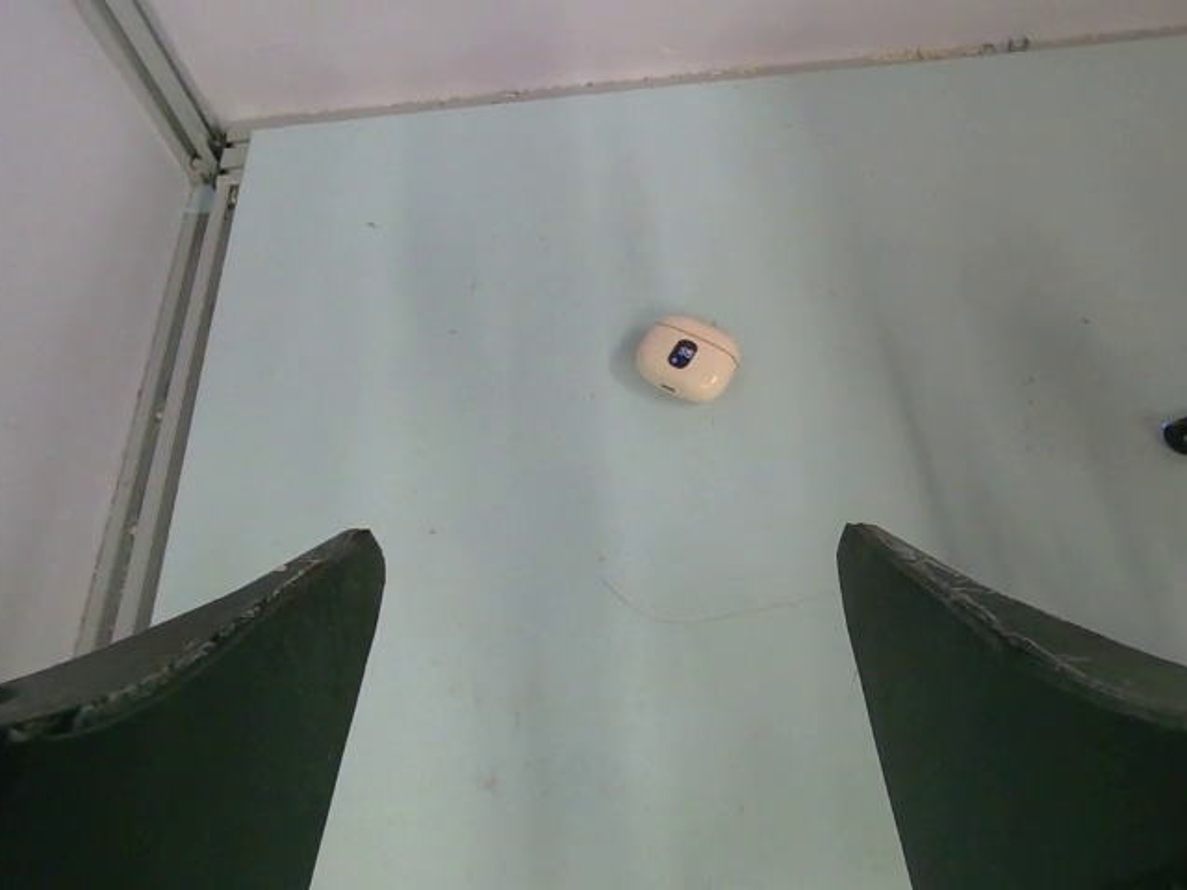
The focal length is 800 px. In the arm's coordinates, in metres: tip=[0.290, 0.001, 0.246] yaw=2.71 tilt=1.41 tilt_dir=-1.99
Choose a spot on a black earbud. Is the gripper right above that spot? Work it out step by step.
Black earbud: at (1180, 434)
Where the gripper would land: (651, 767)
Error right in the picture ≈ 0.280 m
Error up in the picture ≈ 0.157 m
Picture right, in the arm's axes = (cos(yaw), sin(yaw)) = (cos(2.71), sin(2.71)) = (-0.908, 0.418)
Picture up, in the arm's axes = (-sin(yaw), cos(yaw)) = (-0.418, -0.908)
Move = error right · picture right + error up · picture up = 0.280 · (-0.908, 0.418) + 0.157 · (-0.418, -0.908) = (-0.320, -0.026) m
Target = tip + move = (0.290, 0.001) + (-0.320, -0.026) = (-0.030, -0.025) m
Distance to move = √((-0.320)² + (-0.026)²) = 0.321 m
Lined up (within 0.02 m)? 0.321 ≥ 0.02, so no
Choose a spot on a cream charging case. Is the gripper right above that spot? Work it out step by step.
Cream charging case: at (689, 353)
Where the gripper would land: (651, 767)
Error right in the picture ≈ 0.026 m
Error up in the picture ≈ 0.208 m
Picture right, in the arm's axes = (cos(yaw), sin(yaw)) = (cos(2.71), sin(2.71)) = (-0.908, 0.418)
Picture up, in the arm's axes = (-sin(yaw), cos(yaw)) = (-0.418, -0.908)
Move = error right · picture right + error up · picture up = 0.026 · (-0.908, 0.418) + 0.208 · (-0.418, -0.908) = (-0.111, -0.178) m
Target = tip + move = (0.290, 0.001) + (-0.111, -0.178) = (0.179, -0.177) m
Distance to move = √((-0.111)² + (-0.178)²) = 0.210 m
Lined up (within 0.02 m)? 0.210 ≥ 0.02, so no
